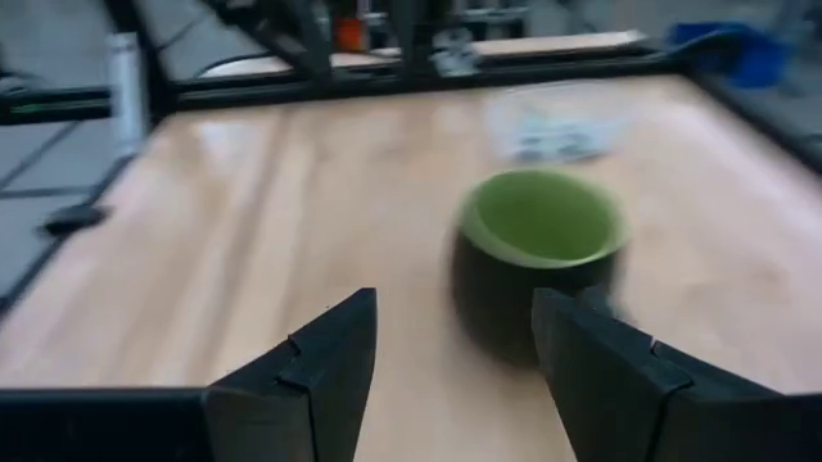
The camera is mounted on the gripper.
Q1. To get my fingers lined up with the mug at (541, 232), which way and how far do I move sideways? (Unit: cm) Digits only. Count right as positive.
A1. 7.1

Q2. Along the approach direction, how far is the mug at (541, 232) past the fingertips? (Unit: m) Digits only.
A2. 0.153

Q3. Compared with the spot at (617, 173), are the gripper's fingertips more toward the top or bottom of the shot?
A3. bottom

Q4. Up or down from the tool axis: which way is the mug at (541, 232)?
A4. down

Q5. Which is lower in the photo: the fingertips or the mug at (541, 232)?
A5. the fingertips

